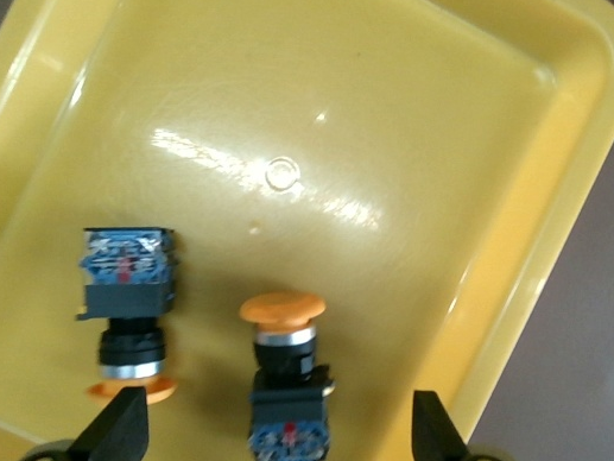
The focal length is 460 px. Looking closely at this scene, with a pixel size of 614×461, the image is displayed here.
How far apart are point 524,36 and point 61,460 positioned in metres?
0.252

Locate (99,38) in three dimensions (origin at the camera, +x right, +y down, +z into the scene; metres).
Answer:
(-0.100, -0.093, 0.223)

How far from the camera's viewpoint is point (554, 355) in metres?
0.240

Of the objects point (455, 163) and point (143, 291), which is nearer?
point (143, 291)

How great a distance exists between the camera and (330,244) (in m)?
0.232

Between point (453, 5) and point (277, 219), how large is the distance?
138 mm

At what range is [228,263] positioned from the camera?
23.0cm

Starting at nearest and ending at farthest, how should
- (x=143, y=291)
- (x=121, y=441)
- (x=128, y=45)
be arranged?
(x=121, y=441), (x=143, y=291), (x=128, y=45)

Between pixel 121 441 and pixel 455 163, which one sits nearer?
pixel 121 441

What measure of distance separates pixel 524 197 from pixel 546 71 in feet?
0.218

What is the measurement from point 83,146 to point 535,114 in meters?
0.227

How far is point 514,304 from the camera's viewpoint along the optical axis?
21.0cm

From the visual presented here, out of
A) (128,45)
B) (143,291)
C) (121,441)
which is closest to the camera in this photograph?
(121,441)

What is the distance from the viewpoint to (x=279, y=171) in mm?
229

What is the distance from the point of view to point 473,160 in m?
0.234

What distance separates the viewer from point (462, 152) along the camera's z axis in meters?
0.234

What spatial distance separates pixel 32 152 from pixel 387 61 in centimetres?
17.8

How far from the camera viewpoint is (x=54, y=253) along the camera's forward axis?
0.736 ft

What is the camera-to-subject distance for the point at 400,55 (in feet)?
0.759

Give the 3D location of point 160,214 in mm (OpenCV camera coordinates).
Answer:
(-72, -8, 227)

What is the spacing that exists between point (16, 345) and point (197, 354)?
8.7 centimetres

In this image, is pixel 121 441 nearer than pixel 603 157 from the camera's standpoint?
Yes

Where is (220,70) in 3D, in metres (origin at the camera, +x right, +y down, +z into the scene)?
(-0.043, -0.079, 0.227)
